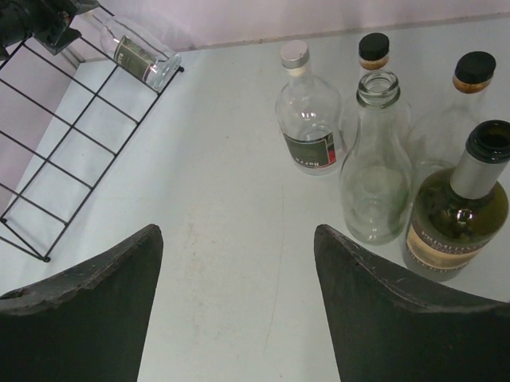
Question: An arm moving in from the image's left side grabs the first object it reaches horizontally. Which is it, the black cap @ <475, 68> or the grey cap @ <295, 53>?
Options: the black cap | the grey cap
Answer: the grey cap

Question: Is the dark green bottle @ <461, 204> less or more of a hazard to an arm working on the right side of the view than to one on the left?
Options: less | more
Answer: more

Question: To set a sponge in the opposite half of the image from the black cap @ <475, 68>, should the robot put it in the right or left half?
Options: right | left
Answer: left

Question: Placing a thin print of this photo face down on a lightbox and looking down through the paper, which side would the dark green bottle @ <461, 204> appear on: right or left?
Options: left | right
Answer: left

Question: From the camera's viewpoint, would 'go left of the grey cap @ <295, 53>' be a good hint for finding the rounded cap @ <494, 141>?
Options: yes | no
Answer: no

